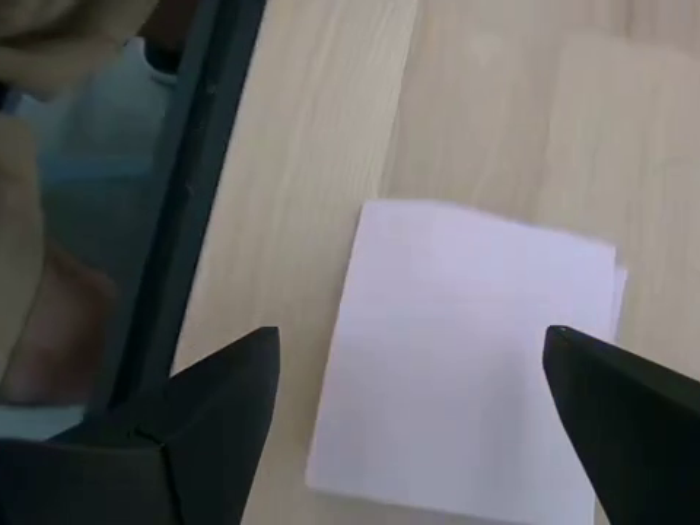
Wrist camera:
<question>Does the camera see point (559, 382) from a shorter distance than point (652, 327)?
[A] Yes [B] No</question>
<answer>A</answer>
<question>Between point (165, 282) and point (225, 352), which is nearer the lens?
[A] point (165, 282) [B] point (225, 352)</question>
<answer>B</answer>
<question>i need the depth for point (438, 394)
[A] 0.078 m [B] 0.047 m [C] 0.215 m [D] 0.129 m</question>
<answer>D</answer>
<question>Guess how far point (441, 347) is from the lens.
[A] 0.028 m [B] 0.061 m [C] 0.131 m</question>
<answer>C</answer>
